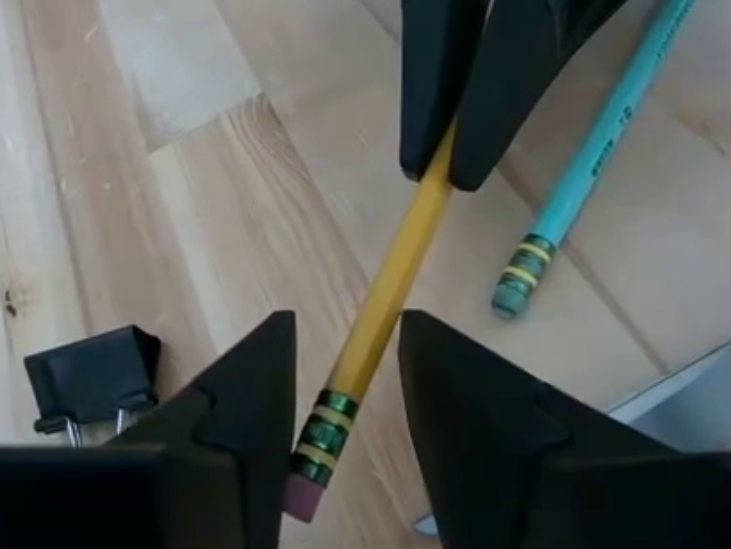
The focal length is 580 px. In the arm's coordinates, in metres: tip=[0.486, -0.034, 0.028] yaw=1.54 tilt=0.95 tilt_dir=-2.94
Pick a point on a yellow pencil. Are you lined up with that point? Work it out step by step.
Yellow pencil: pixel (386, 298)
Going straight down, the gripper lands at: (353, 340)
Offset right in the image ≈ 0.008 m
Offset up in the image ≈ 0.005 m
Image right, in the arm's axes = (cos(yaw), sin(yaw)) = (cos(1.54), sin(1.54)) = (0.031, 1.000)
Image up, in the arm's axes = (-sin(yaw), cos(yaw)) = (-1.000, 0.031)
Move = offset right × image right + offset up × image up = 0.008 × (0.031, 1.000) + 0.005 × (-1.000, 0.031) = (-0.005, 0.008) m
Target = tip + move = (0.486, -0.034) + (-0.005, 0.008) = (0.481, -0.026) m
Distance to move = √((-0.005)² + 0.008²) = 0.009 m
Lined up (within 0.02 m)? 0.009 < 0.02, so yes
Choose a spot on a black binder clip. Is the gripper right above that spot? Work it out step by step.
Black binder clip: pixel (97, 380)
Going straight down, the gripper lands at: (353, 340)
Offset right in the image ≈ -0.071 m
Offset up in the image ≈ 0.006 m (measured in the arm's xy plane; from this camera angle, the point appears below the landing spot)
Image right, in the arm's axes = (cos(yaw), sin(yaw)) = (cos(1.54), sin(1.54)) = (0.031, 1.000)
Image up, in the arm's axes = (-sin(yaw), cos(yaw)) = (-1.000, 0.031)
Move = offset right × image right + offset up × image up = -0.071 × (0.031, 1.000) + 0.006 × (-1.000, 0.031) = (-0.008, -0.071) m
Target = tip + move = (0.486, -0.034) + (-0.008, -0.071) = (0.478, -0.105) m
Distance to move = √((-0.008)² + (-0.071)²) = 0.071 m
Lined up (within 0.02 m)? 0.071 ≥ 0.02, so no
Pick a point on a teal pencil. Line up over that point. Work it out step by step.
Teal pencil: pixel (617, 109)
Going straight down, the gripper lands at: (353, 340)
Offset right in the image ≈ 0.067 m
Offset up in the image ≈ 0.063 m
Image right, in the arm's axes = (cos(yaw), sin(yaw)) = (cos(1.54), sin(1.54)) = (0.031, 1.000)
Image up, in the arm's axes = (-sin(yaw), cos(yaw)) = (-1.000, 0.031)
Move = offset right × image right + offset up × image up = 0.067 × (0.031, 1.000) + 0.063 × (-1.000, 0.031) = (-0.061, 0.069) m
Target = tip + move = (0.486, -0.034) + (-0.061, 0.069) = (0.425, 0.035) m
Distance to move = √((-0.061)² + 0.069²) = 0.092 m
Lined up before moving (within 0.02 m)? 0.092 ≥ 0.02, so no
